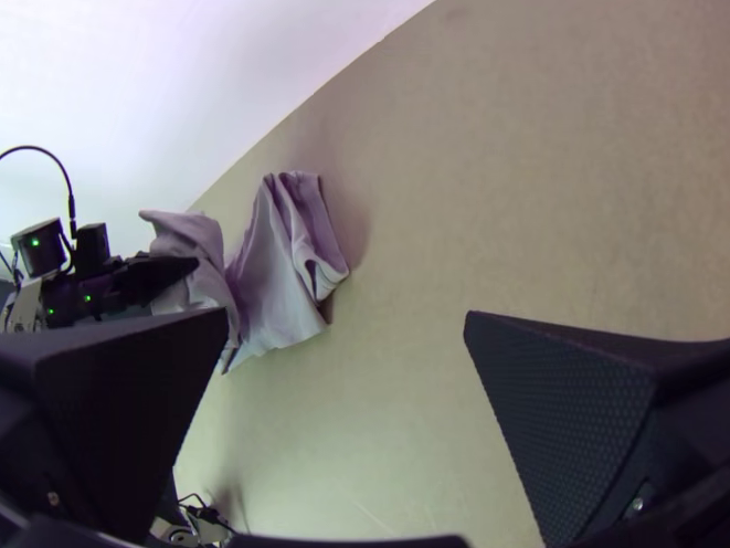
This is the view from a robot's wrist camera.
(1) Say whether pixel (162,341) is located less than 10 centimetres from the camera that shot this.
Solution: yep
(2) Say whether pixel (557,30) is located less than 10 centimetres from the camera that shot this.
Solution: nope
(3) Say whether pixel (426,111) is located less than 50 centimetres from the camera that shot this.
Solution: yep
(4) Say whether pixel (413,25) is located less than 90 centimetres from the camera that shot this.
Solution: yep
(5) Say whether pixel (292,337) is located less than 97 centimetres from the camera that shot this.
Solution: yep
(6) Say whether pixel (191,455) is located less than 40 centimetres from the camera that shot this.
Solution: nope
